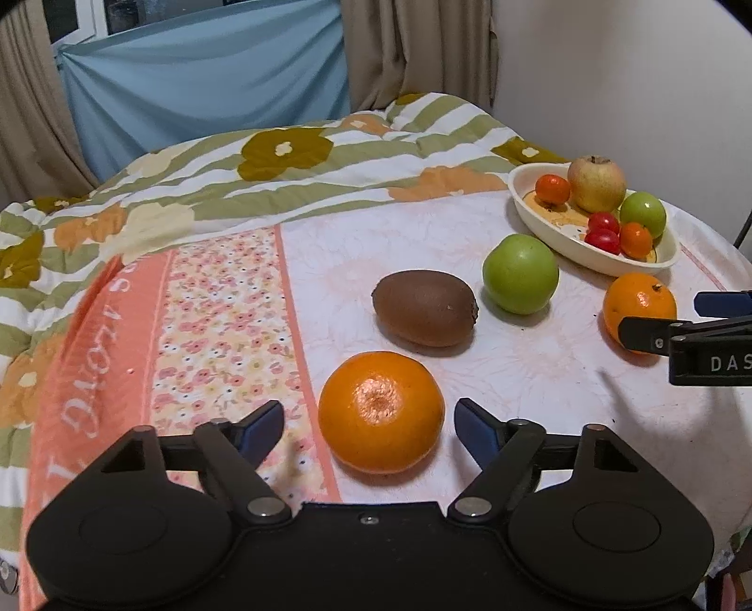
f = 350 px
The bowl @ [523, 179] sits 330 mm from the camera.
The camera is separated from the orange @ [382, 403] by 144 mm.
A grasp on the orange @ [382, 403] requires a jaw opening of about 57 mm.
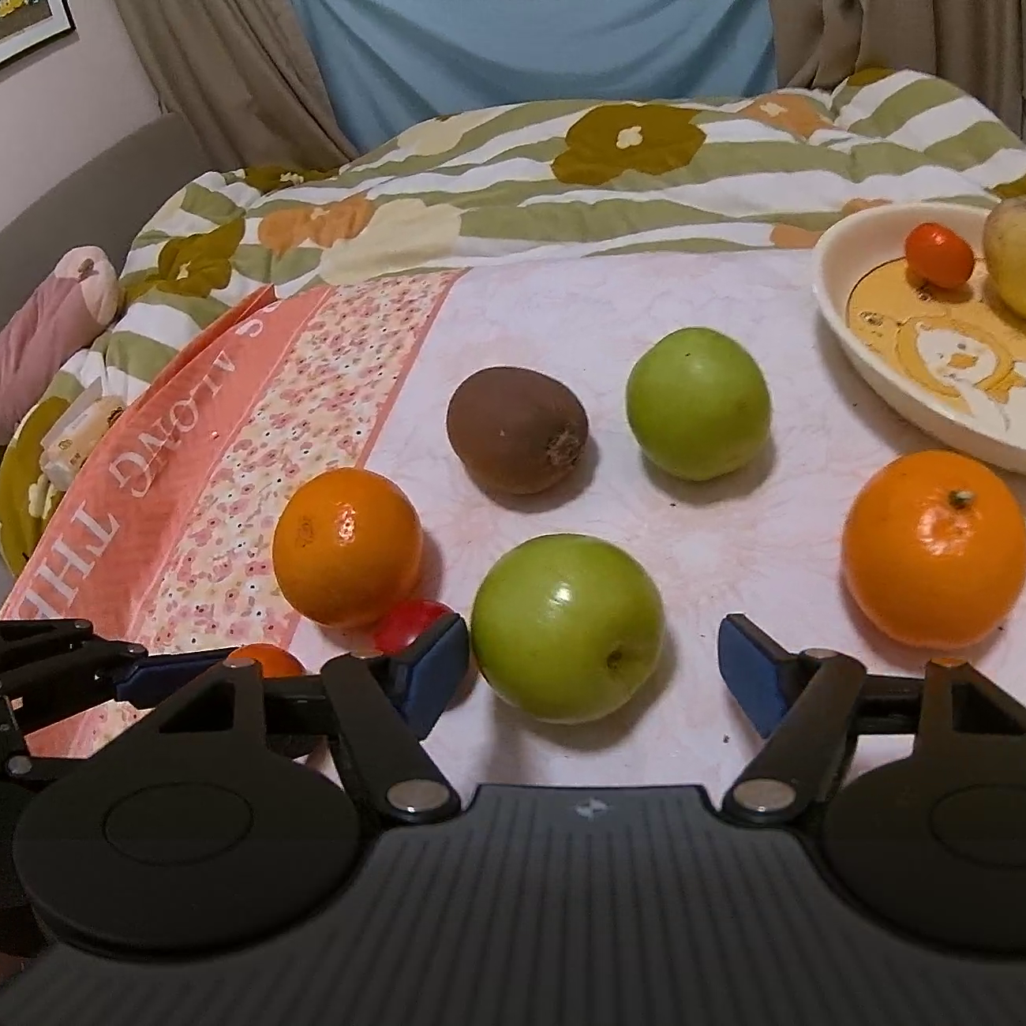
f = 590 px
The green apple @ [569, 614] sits 143 mm from the camera.
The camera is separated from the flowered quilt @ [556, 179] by 832 mm.
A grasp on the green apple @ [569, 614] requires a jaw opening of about 51 mm.
